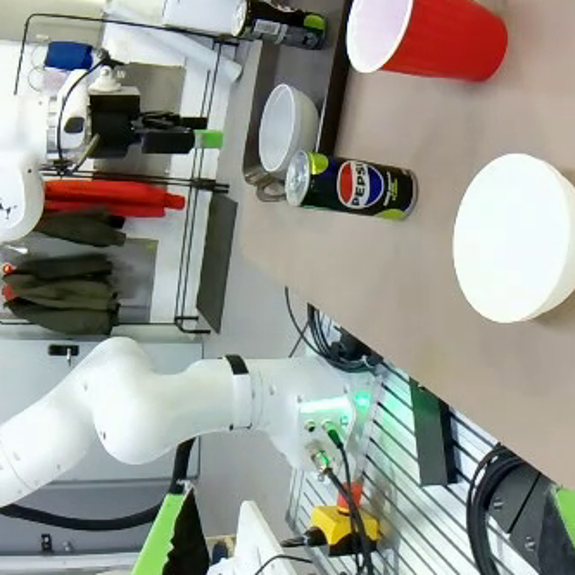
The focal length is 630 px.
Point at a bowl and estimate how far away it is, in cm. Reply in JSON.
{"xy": [289, 123], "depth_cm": 73.0}
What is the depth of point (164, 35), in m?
3.374
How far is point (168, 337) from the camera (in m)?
4.085
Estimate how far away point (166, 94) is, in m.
3.514
